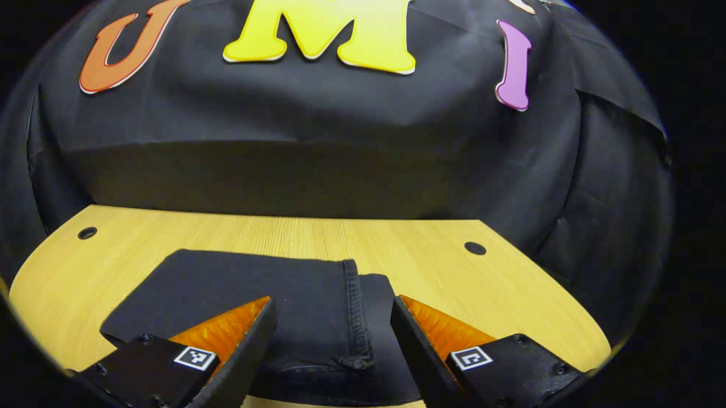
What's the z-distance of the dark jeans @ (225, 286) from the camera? about 231 millimeters
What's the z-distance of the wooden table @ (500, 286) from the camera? about 414 millimeters
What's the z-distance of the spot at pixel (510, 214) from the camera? about 674 millimeters
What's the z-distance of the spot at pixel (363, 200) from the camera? about 481 millimeters
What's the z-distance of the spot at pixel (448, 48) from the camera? about 371 millimeters
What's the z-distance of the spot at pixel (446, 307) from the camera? about 327 millimeters
